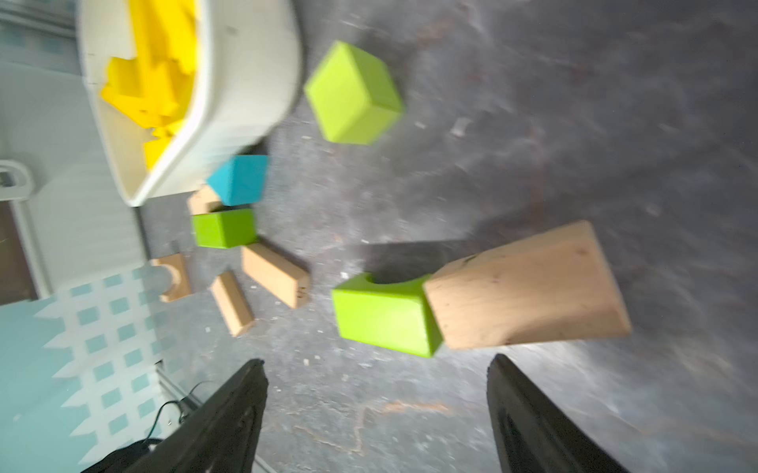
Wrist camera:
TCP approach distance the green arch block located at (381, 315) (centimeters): 3.9
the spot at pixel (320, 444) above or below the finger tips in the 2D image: below
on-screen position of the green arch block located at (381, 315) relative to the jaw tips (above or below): above
